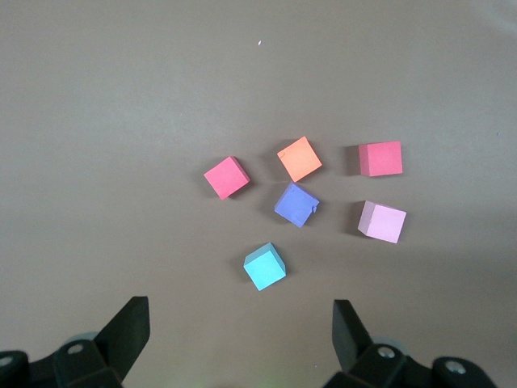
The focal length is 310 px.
To center on the pink block at (227, 177), the arm must translate left.
The arm's lateral step to align the jaws with the cyan block at (264, 266) is 0.6 inches to the right.
From the end effector fingertips to the orange block at (299, 158) it is 17.2 inches.
